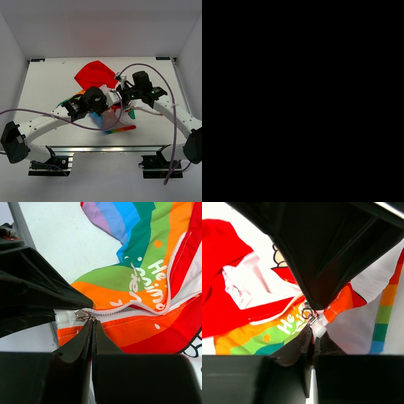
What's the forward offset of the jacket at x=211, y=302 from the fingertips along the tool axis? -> 15.8cm.
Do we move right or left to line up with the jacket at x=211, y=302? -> I'm going with left.
